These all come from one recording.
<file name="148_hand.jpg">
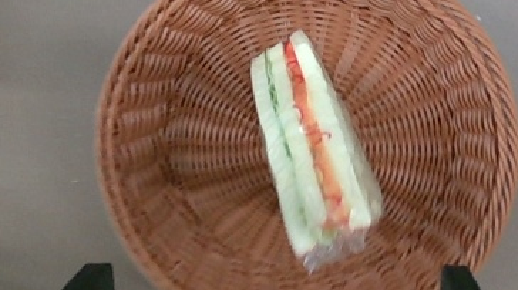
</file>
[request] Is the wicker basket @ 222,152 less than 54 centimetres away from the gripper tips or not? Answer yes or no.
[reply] Yes
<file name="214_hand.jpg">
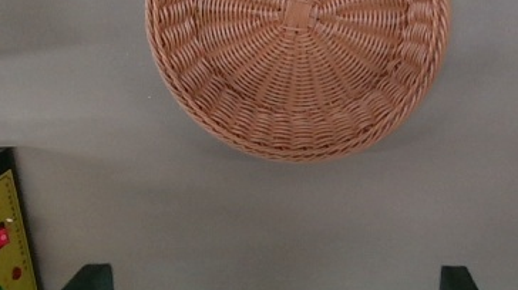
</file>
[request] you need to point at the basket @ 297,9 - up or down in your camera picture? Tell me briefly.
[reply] Move up in the image.
